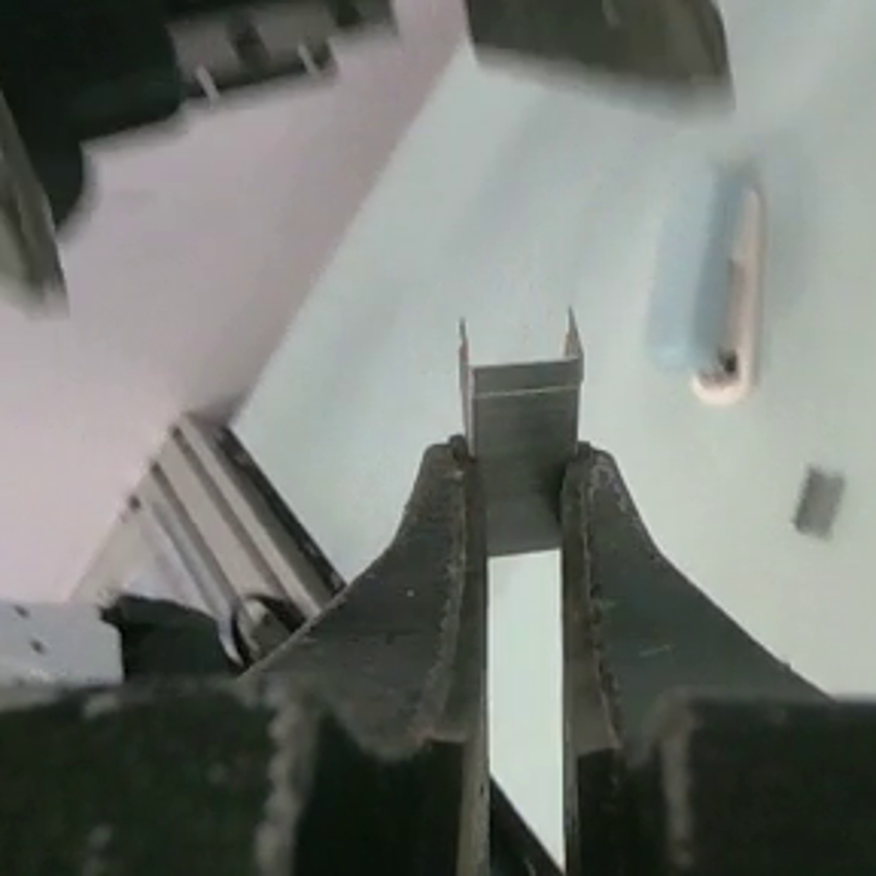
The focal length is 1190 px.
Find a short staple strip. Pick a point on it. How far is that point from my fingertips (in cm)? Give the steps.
Where the fingertips would meet: pixel (533, 472), depth: about 14.9 cm
Short staple strip: pixel (524, 415), depth: about 14.3 cm
Ahead = object depth - fingertip depth = 14.3 - 14.9 = -0.6 cm
Right of the fingertips: about -0.1 cm
Down from the fingertips: about -0.8 cm
Straight-line distance = sqrt(ahead^2 + right^2 + down^2) = sqrt((-0.6)^2 + (-0.1)^2 + (-0.8)^2) = 1.0 cm
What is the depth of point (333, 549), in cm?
69.1
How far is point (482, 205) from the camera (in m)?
0.72
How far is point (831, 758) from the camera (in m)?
0.03
